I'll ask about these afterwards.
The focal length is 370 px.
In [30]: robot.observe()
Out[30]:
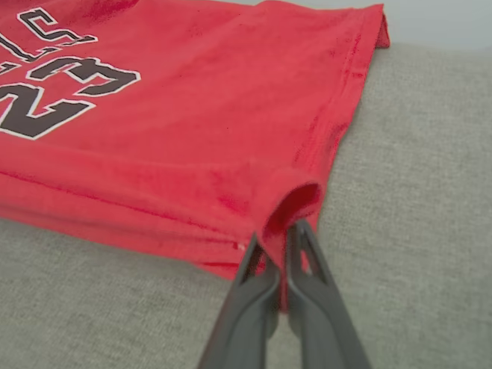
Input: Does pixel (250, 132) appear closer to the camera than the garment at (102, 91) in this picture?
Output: Yep.
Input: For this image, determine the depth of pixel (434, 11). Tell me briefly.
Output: The z-distance from the camera to pixel (434, 11) is 15.0 inches.
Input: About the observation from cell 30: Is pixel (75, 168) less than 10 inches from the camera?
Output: Yep.
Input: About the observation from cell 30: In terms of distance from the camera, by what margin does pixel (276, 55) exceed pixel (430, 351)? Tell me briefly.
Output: The front-to-back separation from pixel (430, 351) back to pixel (276, 55) is 4.9 inches.
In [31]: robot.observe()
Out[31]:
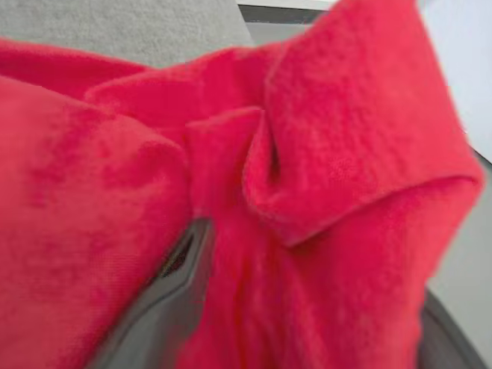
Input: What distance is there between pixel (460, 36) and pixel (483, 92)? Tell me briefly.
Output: distance from pixel (460, 36) to pixel (483, 92) is roughly 3.8 inches
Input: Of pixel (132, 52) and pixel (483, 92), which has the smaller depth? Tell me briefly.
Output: Looking at pixel (132, 52) and pixel (483, 92), the camera sits closer to pixel (132, 52).
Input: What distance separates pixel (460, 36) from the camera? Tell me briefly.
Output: The z-distance from the camera to pixel (460, 36) is 21.5 inches.
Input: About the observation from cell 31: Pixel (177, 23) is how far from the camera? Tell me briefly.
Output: From the lens, pixel (177, 23) is about 6.3 inches away.
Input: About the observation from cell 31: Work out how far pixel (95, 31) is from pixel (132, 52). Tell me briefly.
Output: Pixel (95, 31) and pixel (132, 52) sit about 0.5 inches from each other.
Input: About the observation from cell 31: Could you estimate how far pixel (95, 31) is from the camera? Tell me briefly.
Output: The camera is separated from pixel (95, 31) by 5.4 inches.
